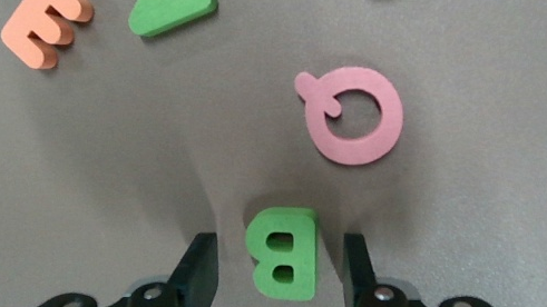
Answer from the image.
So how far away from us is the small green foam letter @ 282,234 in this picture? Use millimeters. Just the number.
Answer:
156
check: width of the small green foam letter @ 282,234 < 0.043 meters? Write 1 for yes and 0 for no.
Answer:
1
